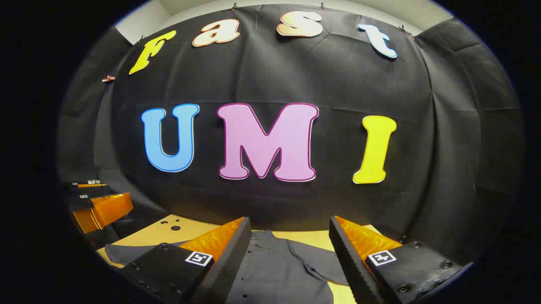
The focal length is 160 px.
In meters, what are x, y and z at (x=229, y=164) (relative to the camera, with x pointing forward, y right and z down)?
(0.567, -0.151, 0.050)

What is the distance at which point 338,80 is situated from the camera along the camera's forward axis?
50.6cm

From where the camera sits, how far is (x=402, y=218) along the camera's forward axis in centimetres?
56.9

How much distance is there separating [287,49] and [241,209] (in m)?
0.773

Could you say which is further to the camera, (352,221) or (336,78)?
(352,221)

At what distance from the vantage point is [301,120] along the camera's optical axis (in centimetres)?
52.9

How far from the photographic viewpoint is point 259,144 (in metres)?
0.547

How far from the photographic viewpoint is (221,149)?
22.12 inches

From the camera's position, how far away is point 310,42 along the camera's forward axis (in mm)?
494

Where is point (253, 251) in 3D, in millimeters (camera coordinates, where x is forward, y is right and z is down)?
(490, -76, 424)

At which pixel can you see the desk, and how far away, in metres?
[192, 228], 0.618 metres

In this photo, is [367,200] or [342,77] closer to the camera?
[342,77]

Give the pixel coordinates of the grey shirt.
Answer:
[276, 280]

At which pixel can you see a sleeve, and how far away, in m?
[316, 263], 0.376 m

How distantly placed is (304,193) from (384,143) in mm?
400

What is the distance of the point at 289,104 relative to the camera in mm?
525

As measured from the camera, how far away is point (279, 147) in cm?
54.7

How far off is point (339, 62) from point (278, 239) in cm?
86.7

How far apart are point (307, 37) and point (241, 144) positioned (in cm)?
57.8

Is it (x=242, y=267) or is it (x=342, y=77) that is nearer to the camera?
(x=242, y=267)
